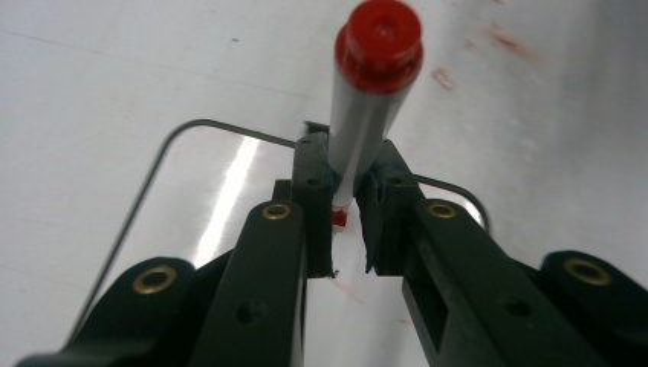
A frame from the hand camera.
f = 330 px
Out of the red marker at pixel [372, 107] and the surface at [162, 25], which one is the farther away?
the surface at [162, 25]
